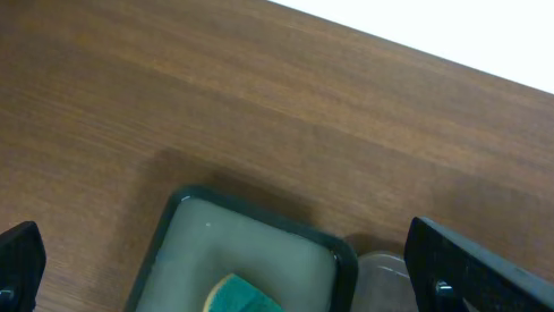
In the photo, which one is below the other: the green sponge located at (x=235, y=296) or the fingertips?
The green sponge located at (x=235, y=296) appears below the fingertips in the photo.
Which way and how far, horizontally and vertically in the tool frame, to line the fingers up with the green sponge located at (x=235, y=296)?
To line the gripper up with the green sponge located at (x=235, y=296) in its own frame, it should move 0.7cm to the right and 22.3cm down.
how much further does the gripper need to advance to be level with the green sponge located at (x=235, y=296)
The along-axis distance from the fingertips to the green sponge located at (x=235, y=296) works out to 15.1cm.
